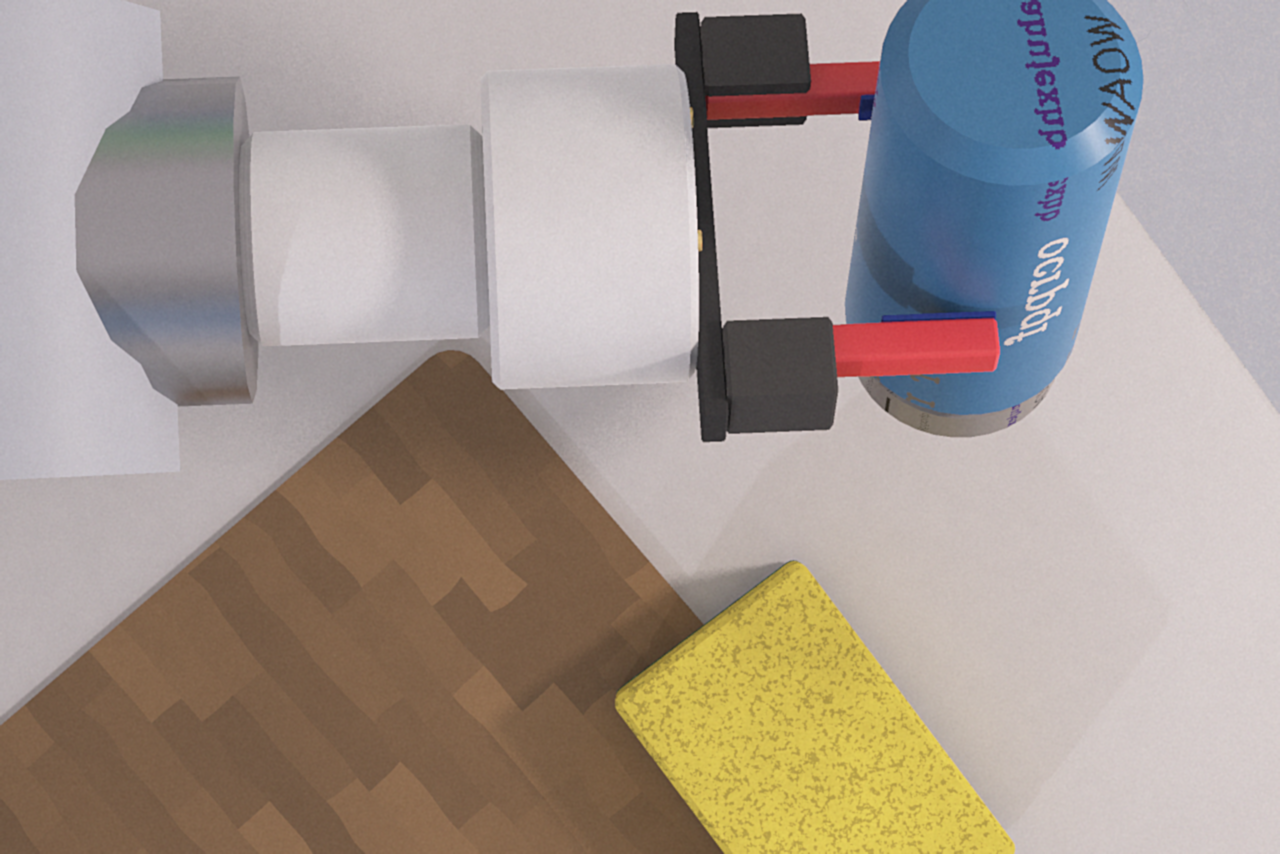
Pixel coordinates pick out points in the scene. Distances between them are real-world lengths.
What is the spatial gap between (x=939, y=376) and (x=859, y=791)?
157 mm

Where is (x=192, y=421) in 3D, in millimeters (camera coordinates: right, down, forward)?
(-129, -2, 1046)

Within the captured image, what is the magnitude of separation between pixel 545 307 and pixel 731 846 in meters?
0.221

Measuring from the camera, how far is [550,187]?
2.777 feet

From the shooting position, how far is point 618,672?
41.07 inches

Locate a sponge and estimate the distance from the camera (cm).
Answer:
(800, 736), 101.1 cm

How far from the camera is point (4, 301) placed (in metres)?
0.831

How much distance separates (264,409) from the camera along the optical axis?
1.046 m

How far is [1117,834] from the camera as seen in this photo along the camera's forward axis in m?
1.046

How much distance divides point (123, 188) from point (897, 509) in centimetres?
29.3

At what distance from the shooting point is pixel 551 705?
41.07 inches

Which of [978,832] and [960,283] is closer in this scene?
[960,283]

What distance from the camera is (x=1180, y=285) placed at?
1.047 m

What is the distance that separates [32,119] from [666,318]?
15.4cm

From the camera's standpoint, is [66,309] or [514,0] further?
[514,0]

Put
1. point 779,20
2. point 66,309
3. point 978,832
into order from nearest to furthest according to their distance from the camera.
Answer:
point 66,309
point 779,20
point 978,832

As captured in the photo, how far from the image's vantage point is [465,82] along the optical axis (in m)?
1.047

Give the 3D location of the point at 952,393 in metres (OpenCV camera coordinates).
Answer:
(0.079, -0.008, 0.911)
